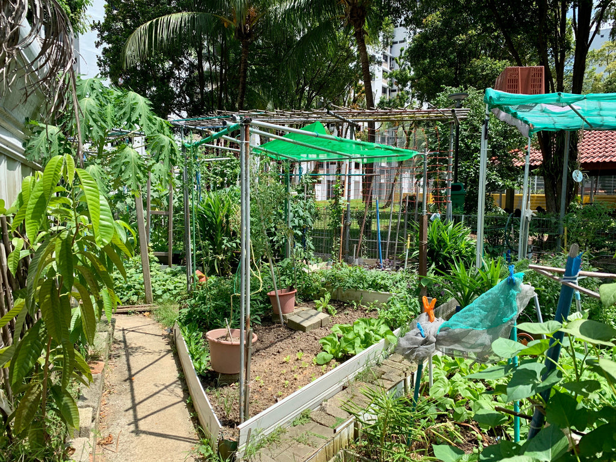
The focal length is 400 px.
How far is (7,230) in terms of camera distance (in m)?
2.40

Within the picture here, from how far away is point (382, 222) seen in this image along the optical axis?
10.2 m

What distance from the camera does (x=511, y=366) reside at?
57.0 inches

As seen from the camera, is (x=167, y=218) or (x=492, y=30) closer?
(x=167, y=218)

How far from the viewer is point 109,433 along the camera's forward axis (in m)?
3.06

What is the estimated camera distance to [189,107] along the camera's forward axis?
17422 mm

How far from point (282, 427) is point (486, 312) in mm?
1741

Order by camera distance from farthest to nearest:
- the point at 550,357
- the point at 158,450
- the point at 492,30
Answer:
the point at 492,30 → the point at 158,450 → the point at 550,357

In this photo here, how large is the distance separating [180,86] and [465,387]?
17001 mm

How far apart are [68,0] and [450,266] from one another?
1017 cm

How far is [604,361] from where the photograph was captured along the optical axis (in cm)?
118

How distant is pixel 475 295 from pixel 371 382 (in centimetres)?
198

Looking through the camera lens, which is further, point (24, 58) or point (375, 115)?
point (375, 115)

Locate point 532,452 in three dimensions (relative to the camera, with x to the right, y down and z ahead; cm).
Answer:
(68, 67, 122)

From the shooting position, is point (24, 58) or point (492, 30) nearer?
point (24, 58)

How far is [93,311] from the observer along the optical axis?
208cm

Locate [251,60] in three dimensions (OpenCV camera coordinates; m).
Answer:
(-2.22, -6.66, 15.77)

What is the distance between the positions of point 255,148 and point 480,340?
299cm

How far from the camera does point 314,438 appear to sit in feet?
9.04

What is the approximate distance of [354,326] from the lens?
4.31 metres

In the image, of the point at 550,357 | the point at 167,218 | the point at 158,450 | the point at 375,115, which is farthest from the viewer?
the point at 167,218

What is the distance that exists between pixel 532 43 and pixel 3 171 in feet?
44.1

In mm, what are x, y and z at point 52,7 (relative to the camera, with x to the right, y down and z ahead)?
(-1282, -1122, 2027)
